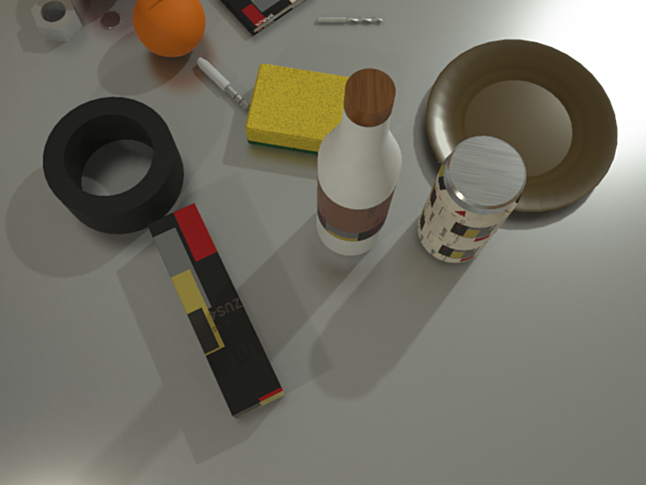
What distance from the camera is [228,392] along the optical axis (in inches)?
21.15

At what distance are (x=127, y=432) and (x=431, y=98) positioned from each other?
39.9cm

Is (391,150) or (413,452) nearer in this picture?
(391,150)

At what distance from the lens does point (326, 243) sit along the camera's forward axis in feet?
2.000

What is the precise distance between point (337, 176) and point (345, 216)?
0.054 meters

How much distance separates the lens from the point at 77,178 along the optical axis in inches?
24.37

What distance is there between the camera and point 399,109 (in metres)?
0.660

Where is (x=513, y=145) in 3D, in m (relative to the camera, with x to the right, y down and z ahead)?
(0.178, -0.090, 0.645)

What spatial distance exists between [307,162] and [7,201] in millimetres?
274

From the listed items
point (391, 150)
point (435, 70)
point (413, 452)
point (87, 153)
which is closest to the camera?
point (391, 150)

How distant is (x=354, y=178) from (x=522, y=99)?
27.3 centimetres

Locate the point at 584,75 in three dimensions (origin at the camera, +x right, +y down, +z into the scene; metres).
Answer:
(0.249, -0.159, 0.658)

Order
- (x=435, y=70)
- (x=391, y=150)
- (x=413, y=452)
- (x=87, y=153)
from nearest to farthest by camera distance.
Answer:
(x=391, y=150)
(x=413, y=452)
(x=87, y=153)
(x=435, y=70)

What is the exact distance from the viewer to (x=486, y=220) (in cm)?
50.5

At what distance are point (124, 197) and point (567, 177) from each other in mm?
392

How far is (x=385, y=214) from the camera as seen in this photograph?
1.811 feet

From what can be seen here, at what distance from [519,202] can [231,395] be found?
0.993 ft

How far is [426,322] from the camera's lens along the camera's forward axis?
59.6 centimetres

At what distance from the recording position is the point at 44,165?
584 millimetres

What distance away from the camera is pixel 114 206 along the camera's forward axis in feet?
1.882

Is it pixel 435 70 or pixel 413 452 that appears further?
pixel 435 70

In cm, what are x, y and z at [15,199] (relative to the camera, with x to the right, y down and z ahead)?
(-27.9, -3.9, 62.5)

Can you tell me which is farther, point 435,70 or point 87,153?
point 435,70
